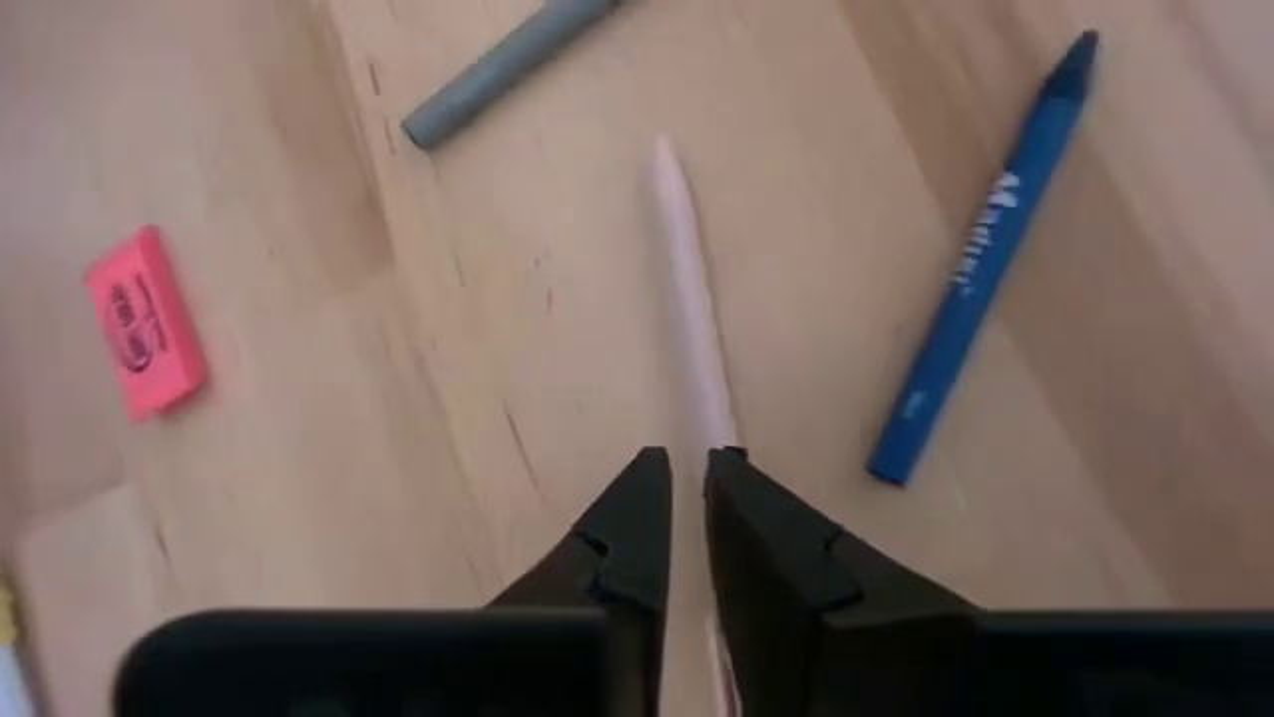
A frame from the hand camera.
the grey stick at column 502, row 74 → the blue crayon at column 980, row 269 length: 107 millimetres
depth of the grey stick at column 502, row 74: 145 millimetres
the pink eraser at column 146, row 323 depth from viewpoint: 163 millimetres
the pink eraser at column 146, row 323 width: 22 millimetres
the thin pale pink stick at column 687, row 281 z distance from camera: 133 millimetres
